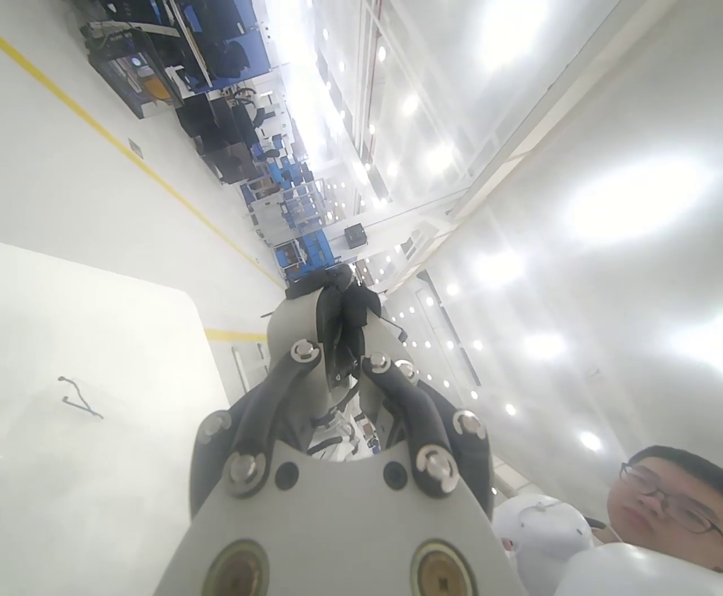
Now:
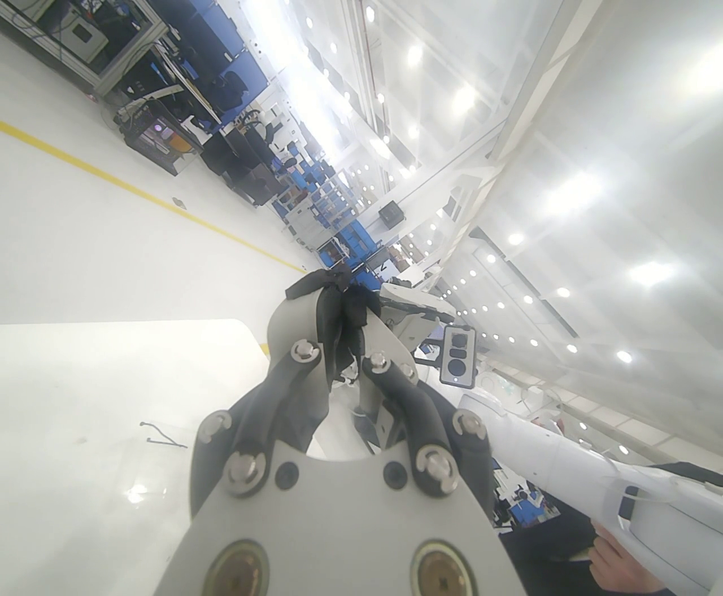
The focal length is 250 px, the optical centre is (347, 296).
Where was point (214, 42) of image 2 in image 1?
[230, 8]
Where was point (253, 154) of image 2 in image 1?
[236, 130]
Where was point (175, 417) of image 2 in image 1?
[98, 380]
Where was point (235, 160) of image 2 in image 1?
[214, 128]
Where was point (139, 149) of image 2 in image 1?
[104, 74]
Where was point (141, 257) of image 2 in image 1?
[71, 192]
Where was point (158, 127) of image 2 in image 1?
[136, 61]
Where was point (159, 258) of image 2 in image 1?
[94, 201]
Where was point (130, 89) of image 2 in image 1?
[112, 6]
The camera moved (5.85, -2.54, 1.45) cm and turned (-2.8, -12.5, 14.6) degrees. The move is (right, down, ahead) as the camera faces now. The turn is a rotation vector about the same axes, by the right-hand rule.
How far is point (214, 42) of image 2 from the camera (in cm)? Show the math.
Match in image 1: (230, 8)
Lens distortion: small
Corrected for the turn = (230, 8) rotated by (2.8, 12.5, -14.6) degrees = (222, 41)
Shift in x = 222 - 214 = 8 px, too small to triangulate
Depth by eye ~ 227.4 cm
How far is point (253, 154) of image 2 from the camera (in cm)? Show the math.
Match in image 1: (236, 130)
Lens distortion: small
Corrected for the turn = (236, 130) rotated by (2.8, 12.5, -14.6) degrees = (257, 152)
Shift in x = 257 - 253 = 4 px, too small to triangulate
Depth by eye ~ 395.4 cm
